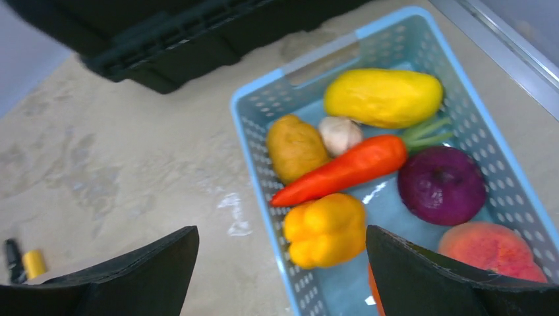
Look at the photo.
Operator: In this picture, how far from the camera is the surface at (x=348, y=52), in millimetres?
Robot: 286
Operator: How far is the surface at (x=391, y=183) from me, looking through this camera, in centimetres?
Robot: 31.8
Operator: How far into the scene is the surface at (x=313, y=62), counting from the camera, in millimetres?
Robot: 286
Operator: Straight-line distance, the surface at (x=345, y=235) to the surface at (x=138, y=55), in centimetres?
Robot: 29.0
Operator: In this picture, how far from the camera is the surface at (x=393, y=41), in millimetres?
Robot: 289
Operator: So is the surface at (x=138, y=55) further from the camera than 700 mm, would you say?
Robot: nope
